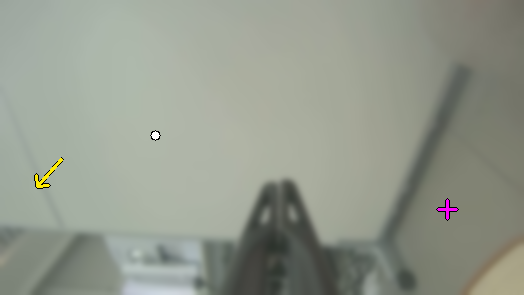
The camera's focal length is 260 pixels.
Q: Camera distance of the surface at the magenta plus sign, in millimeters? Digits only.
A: 696
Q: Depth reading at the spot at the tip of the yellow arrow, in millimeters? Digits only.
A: 846
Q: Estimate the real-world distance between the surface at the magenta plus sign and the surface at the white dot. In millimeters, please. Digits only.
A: 858
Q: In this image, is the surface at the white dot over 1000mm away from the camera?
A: no
